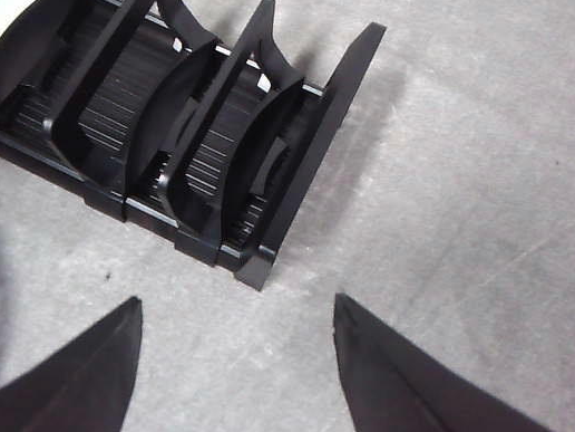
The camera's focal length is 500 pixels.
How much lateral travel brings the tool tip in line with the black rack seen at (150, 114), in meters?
0.045 meters left.
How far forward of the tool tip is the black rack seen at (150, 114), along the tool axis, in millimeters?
Approx. 149 millimeters.
